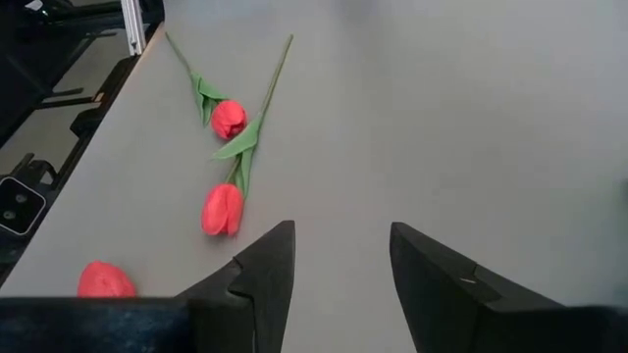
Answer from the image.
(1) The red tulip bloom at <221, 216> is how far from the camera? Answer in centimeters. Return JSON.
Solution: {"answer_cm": 25.3}
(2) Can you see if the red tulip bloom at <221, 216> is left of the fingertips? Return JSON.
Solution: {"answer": true}
